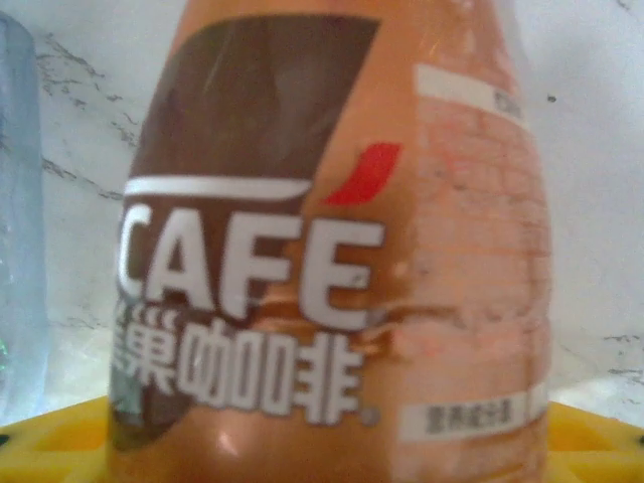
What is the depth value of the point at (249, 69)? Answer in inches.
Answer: 2.2
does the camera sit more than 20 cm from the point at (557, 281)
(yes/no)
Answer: no
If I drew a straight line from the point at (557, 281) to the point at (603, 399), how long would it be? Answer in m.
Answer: 0.031
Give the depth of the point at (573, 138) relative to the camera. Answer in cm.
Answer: 8.4
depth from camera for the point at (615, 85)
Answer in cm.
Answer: 8.2
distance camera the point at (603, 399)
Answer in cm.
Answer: 9.2
